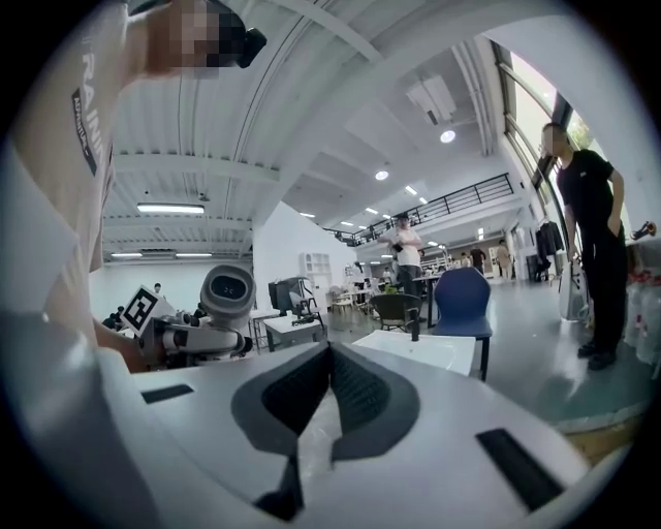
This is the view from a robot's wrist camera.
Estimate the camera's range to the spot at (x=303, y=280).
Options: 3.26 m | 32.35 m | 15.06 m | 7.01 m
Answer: 3.26 m
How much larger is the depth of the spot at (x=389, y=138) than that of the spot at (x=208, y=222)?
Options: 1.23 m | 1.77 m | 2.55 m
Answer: 1.77 m
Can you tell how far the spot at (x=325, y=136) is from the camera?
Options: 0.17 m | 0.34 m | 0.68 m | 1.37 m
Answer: 1.37 m
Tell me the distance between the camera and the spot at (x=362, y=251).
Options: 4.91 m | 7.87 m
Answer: 7.87 m
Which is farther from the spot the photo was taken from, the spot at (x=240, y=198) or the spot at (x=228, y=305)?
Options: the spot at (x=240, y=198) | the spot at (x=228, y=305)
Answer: the spot at (x=240, y=198)
